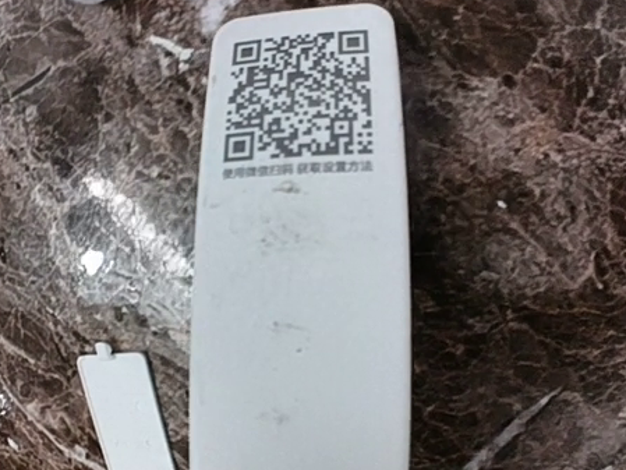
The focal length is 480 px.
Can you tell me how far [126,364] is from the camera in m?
0.119

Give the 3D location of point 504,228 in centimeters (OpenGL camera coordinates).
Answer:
(4.2, 0.2, -10.0)

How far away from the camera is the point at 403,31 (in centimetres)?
10.1

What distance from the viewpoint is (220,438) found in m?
0.068

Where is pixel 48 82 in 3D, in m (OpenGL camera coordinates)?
(-0.076, 0.045, -0.119)

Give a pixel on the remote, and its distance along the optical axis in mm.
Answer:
[300, 320], 71 mm

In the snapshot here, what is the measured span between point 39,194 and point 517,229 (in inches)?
4.97

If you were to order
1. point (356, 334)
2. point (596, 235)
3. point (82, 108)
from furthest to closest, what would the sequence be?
point (82, 108) → point (596, 235) → point (356, 334)

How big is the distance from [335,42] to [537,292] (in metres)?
0.069

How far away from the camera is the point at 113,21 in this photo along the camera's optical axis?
4.49 inches

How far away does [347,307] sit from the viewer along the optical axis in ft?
0.232

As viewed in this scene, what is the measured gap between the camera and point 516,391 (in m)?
0.102

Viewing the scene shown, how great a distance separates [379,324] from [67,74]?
4.31 inches

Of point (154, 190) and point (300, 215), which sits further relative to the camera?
point (154, 190)

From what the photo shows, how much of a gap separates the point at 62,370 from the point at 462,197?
0.393 ft

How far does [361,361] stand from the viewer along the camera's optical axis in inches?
2.71

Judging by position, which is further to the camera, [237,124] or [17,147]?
[17,147]

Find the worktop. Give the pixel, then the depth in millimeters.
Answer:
(538, 347), 100 millimeters

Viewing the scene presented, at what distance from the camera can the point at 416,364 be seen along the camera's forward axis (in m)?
0.106

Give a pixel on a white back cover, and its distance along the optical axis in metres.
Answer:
[130, 438], 0.121 metres
